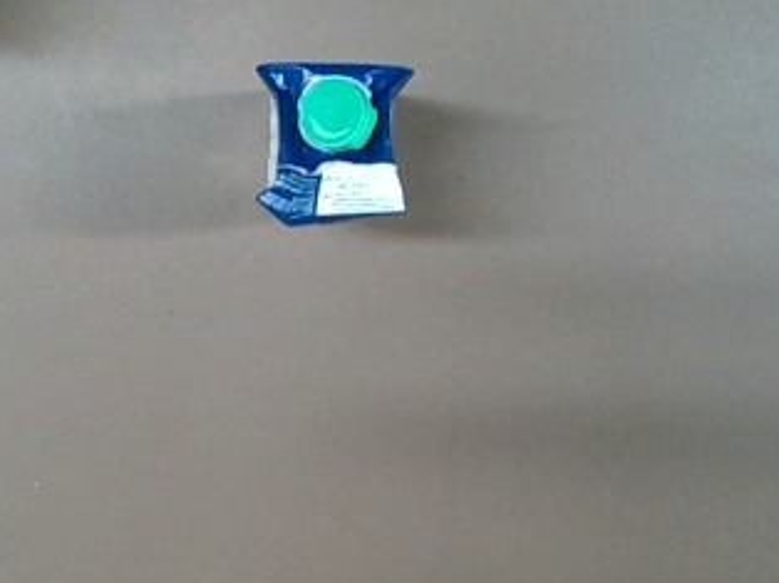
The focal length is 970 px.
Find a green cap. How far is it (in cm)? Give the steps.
Location: (338, 115)
Endpoints: (298, 115), (375, 115)
Size in pixels = 375 - 298 = 77 px
True size ≈ 3.3 cm
Depth = focal length * true size / size in pixels = 970 * 3.3 / 77 = 41.6 cm
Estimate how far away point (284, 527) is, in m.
0.67
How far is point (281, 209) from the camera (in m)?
0.43
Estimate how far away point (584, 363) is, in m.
0.64
